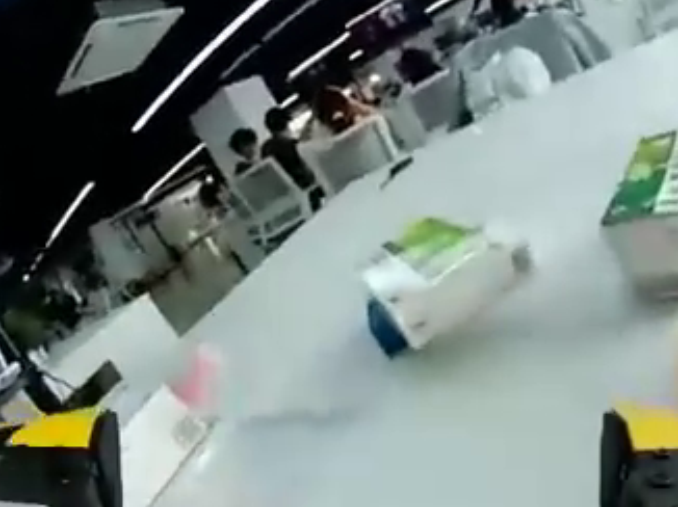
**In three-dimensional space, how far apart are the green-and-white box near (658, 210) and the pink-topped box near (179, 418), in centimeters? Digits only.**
36.8

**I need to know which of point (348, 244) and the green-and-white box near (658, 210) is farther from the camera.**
point (348, 244)

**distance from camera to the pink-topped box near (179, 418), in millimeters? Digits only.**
339

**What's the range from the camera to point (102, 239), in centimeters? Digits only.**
447.0

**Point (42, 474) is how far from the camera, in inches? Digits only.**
2.7

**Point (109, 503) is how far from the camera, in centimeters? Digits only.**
7.6

